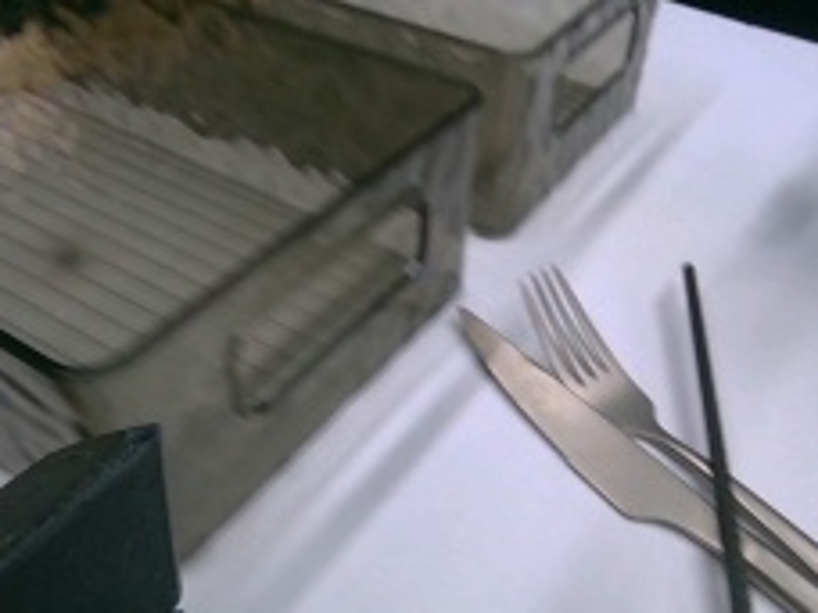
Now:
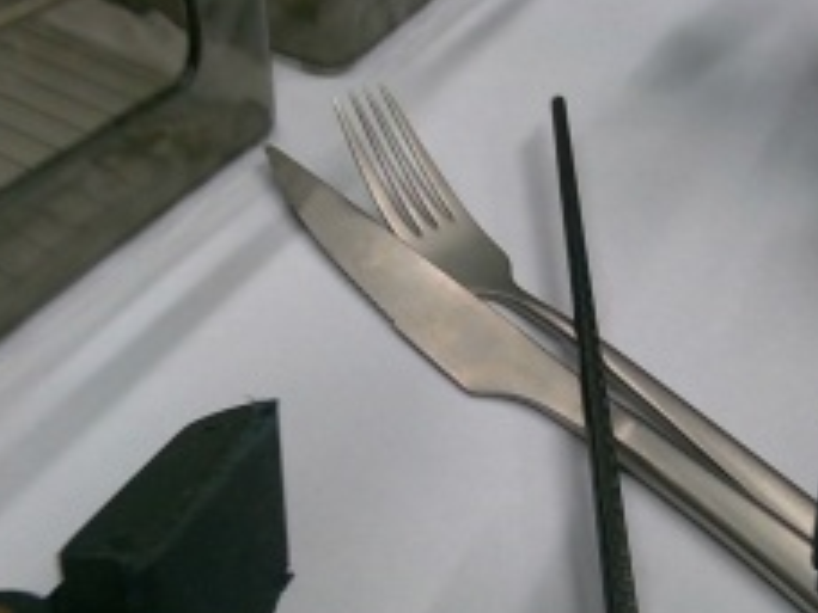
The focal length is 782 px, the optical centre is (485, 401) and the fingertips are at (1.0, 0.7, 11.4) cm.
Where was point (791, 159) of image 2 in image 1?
out of view
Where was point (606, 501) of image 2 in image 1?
[740, 610]
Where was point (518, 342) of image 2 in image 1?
[664, 476]
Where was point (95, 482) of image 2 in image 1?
[361, 580]
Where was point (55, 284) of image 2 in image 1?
[314, 424]
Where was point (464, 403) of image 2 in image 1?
[624, 526]
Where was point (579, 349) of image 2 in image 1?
[713, 485]
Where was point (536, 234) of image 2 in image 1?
[673, 381]
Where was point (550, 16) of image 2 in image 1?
[674, 176]
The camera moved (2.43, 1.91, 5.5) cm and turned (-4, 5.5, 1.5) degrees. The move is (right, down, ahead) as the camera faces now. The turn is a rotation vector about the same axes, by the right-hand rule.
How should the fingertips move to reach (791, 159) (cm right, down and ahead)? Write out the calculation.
Match in image 1: out of view, so can't triangulate
Estimated depth: about 26.0 cm
Right of the camera = (x - centre x) * depth / focal length = (791 - 485) * 26.0 / 782 = 10.2 cm
Down from the camera = (y - centre y) * depth / focal length = (159 - 401) * 26.0 / 782 = -8.0 cm
Offset = (right, down, depth) - fingertips = (10.2, -8.0, 26.0) - (1.0, 0.7, 11.4) = (9.2, -8.7, 14.6) cm
Between the fingers? no
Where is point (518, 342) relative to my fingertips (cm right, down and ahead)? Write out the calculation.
Match in image 1: (664, 476)
Lens distortion: small
Corrected for the turn = (664, 476) rotated by (4, -5.5, -1.5) degrees = (587, 417)
Shift in y = 417 - 342 = 75 px
Pixels from centre = 417 - 401 = 16 px
Depth = (focal length * move down - pixels from centre * move ahead) / shift = (782 * 1.91 - 16 * 5.5) / 75 = (1493.62 - 88) / 75 = 1405.62 / 75 = 18.7 cm
Right of the camera = (x - centre x) * depth / focal length = (518 - 485) * 18.7 / 782 = 0.8 cm
Down from the camera = (y - centre y) * depth / focal length = (342 - 401) * 18.7 / 782 = -1.4 cm
Offset = (right, down, depth) - fingertips = (0.8, -1.4, 18.7) - (1.0, 0.7, 11.4) = (-0.2, -2.1, 7.3) cm
Between the fingers? no
